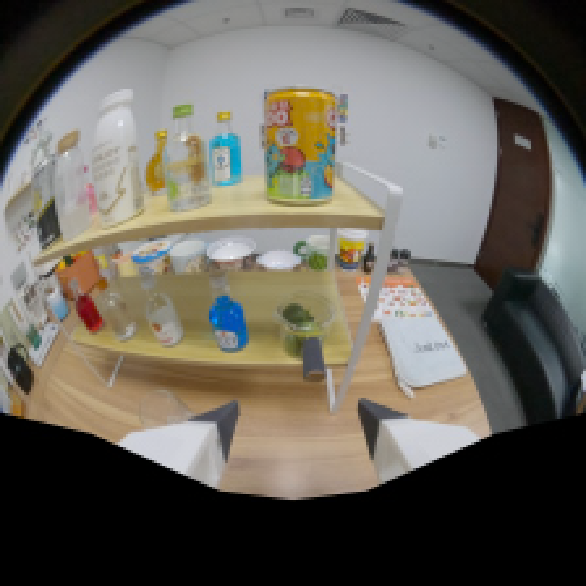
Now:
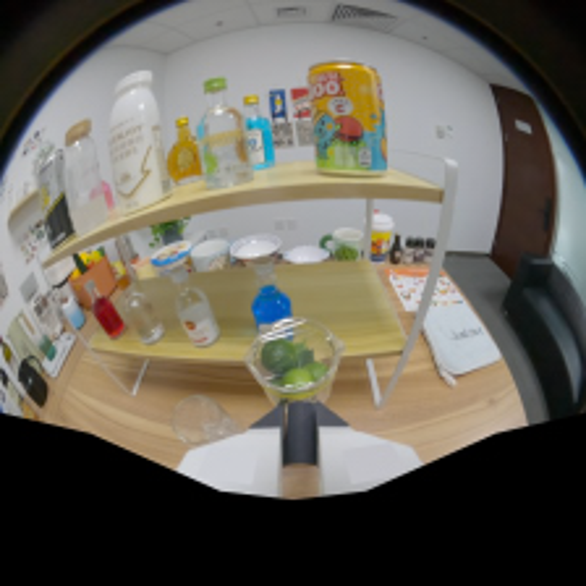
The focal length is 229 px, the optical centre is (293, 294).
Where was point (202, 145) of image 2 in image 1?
[166, 171]
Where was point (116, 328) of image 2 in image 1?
[95, 323]
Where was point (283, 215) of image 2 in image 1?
hidden
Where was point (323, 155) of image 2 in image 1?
[269, 183]
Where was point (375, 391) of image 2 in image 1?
[330, 396]
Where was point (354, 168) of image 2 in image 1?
[296, 197]
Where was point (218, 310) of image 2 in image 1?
[185, 312]
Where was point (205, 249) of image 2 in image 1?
[183, 249]
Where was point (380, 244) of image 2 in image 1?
[352, 253]
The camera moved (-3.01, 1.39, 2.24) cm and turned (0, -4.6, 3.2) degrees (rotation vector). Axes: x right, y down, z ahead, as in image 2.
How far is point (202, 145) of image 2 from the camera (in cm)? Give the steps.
Match in image 1: (166, 171)
Lens distortion: too large to triangulate
Estimated depth ≈ 12.9 cm
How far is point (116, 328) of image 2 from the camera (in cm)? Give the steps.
Match in image 1: (95, 323)
Lens distortion: too large to triangulate
Estimated depth ≈ 26.6 cm
